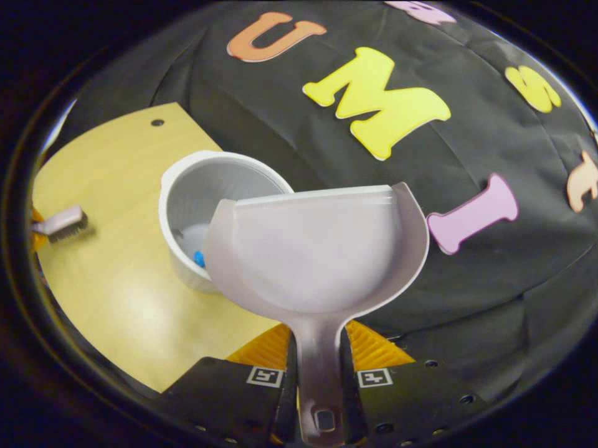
Tell me the distance between the camera and the spot at pixel x=254, y=297. A rough figure will do.
14 cm

Tell me the distance between the camera and the spot at pixel x=440, y=119. A rough figure will do.
29 cm

Tell me the distance between the camera and the spot at pixel x=416, y=348. A rough figure will do.
55 cm

Tell me the distance between the camera and the spot at pixel x=176, y=329. A rough figure will do.
24 cm

